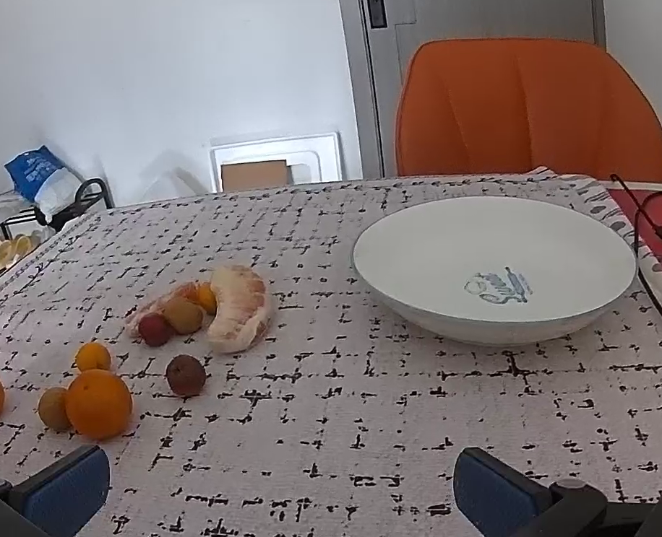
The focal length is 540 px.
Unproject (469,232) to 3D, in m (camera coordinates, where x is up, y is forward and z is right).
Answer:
(0.032, 0.444, 0.116)

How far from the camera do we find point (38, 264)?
556mm

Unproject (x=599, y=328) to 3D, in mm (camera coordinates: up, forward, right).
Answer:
(-36, 330, 181)

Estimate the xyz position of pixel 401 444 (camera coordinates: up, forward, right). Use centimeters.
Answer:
(-8.9, 26.2, 3.7)

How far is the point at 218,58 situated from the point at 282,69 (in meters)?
0.229

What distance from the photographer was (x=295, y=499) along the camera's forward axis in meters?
0.236

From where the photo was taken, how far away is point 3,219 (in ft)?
6.258

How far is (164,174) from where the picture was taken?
6.033ft

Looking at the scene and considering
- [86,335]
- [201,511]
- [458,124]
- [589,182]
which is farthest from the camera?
[458,124]

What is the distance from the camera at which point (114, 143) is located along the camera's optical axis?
1.943m

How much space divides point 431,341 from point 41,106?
2.095 m

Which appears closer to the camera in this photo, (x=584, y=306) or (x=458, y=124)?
(x=584, y=306)

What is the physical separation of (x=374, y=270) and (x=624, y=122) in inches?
26.05

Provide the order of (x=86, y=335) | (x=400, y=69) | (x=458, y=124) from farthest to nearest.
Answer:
(x=400, y=69)
(x=458, y=124)
(x=86, y=335)

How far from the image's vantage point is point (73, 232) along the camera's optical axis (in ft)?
2.108

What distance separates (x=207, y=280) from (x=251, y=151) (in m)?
1.505

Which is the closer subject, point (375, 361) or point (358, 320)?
point (375, 361)

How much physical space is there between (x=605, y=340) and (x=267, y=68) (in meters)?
1.665

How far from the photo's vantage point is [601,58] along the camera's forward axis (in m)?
0.808

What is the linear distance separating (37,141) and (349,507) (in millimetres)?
2213

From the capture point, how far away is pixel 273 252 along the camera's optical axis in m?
0.480

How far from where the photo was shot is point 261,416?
294 millimetres

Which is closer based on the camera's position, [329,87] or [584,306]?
[584,306]
